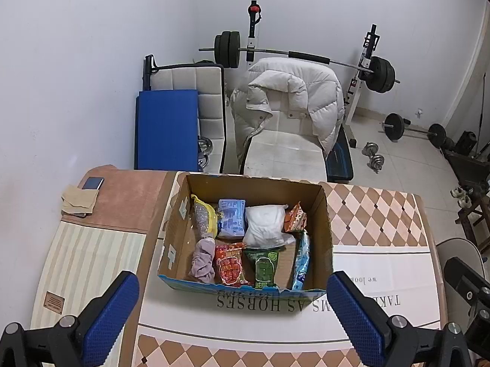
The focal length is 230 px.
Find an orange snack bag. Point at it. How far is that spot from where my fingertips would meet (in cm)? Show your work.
Where the fingertips would meet: pixel (229, 262), depth ~ 13.1 cm
Orange snack bag: pixel (295, 218), depth ~ 50.4 cm
Ahead = object depth - fingertip depth = 50.4 - 13.1 = 37.3 cm
Right of the fingertips ~ 14.8 cm
Down from the fingertips ~ 0.0 cm
Distance = sqrt(ahead**2 + right**2 + down**2) = sqrt(37.3**2 + 14.8**2 + 0.0**2) = 40.1 cm
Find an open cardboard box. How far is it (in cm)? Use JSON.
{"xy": [323, 221], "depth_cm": 48.8}
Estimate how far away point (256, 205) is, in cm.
59.5
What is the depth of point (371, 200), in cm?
62.0
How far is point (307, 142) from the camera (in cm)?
119.6
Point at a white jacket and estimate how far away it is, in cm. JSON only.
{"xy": [293, 102], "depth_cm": 109.0}
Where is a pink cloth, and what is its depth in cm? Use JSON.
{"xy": [202, 260], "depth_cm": 46.8}
